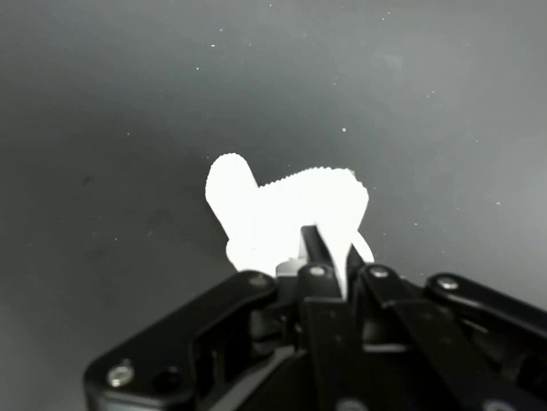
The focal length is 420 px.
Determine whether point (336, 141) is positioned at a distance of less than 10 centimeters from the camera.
No.
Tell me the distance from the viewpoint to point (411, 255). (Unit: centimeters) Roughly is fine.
37 centimeters.
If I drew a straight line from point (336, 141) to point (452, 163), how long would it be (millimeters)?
97 millimeters.
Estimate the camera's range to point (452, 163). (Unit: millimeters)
350 millimeters.
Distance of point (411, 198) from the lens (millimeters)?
355 millimeters.
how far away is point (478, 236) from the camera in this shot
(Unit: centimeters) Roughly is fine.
37 centimeters.
